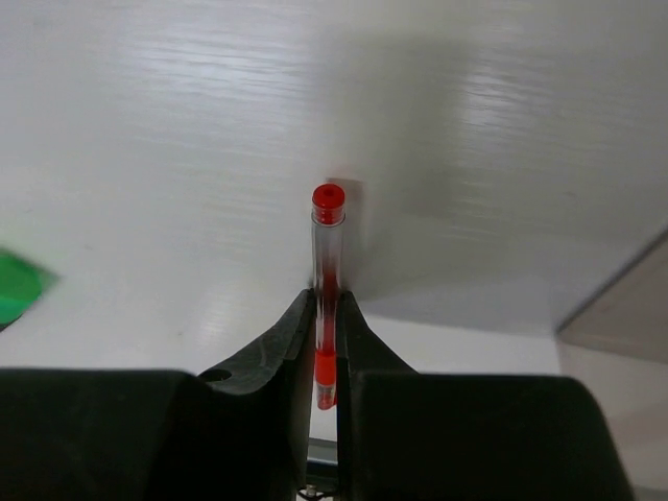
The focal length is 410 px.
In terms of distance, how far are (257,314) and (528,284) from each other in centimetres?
10.4

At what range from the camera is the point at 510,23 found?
7.5 centimetres

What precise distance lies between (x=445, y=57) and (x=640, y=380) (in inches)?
6.56

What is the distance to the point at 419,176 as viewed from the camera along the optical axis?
10.5 centimetres

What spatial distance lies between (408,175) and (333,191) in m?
0.020

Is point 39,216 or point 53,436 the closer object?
point 53,436

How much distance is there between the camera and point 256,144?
104 millimetres

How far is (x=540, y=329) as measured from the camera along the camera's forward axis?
0.151 meters

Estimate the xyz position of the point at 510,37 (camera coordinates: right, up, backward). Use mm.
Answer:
(32, 40, -77)

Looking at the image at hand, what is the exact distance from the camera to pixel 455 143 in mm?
96

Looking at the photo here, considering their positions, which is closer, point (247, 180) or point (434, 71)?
point (434, 71)

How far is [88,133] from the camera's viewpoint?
10.8cm

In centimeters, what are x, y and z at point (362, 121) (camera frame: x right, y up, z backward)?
(0.5, 2.9, -9.5)

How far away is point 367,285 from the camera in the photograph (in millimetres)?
144

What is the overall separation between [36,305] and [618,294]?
0.239 meters

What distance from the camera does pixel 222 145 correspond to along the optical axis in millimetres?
105

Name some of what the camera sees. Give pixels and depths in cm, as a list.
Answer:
- thin red pen [328,245]: 12.1 cm
